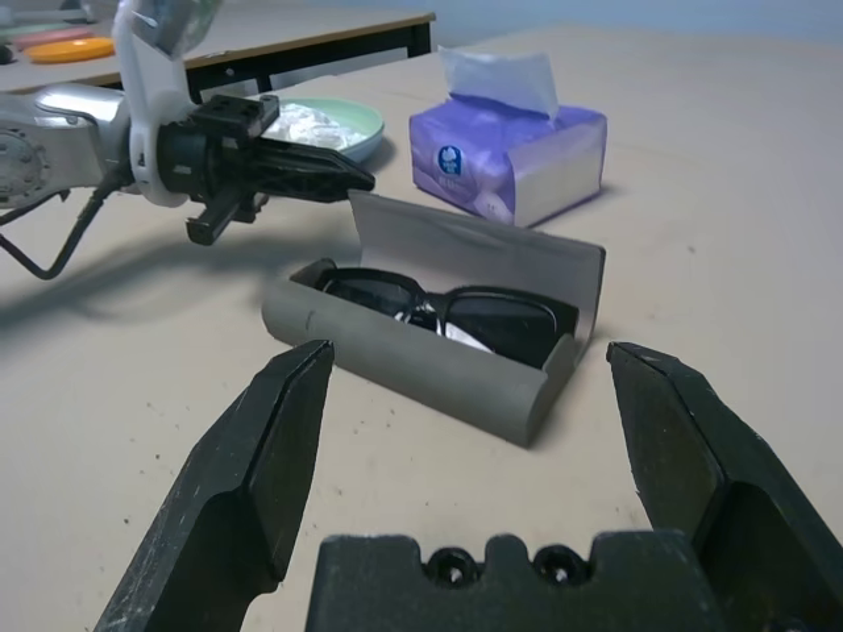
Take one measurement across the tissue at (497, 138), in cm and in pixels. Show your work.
Actual size ~ 14.6 cm
Edges: (409, 134), (605, 143)
Apparent size = sqrt((605 - 409)**2 + (143 - 134)**2) = 196 px
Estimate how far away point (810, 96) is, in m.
0.597
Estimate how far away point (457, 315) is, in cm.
24.9
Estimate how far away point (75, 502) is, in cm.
19.7
